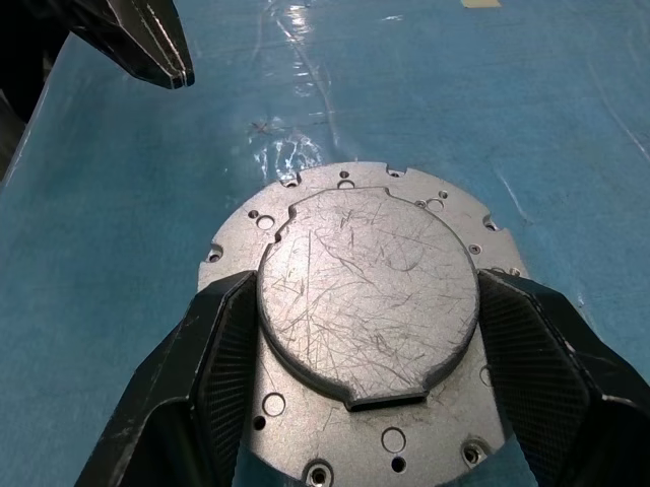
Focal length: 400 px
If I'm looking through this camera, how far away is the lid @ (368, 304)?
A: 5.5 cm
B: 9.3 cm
B
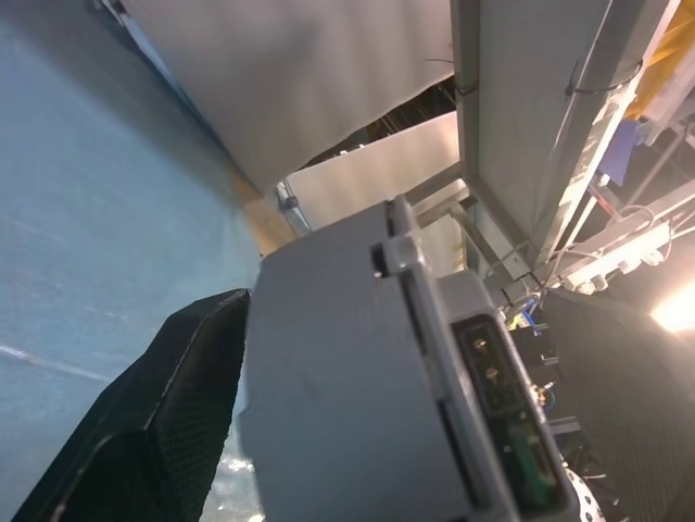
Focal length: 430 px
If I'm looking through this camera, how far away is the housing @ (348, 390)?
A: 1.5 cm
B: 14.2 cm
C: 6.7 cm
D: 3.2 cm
C
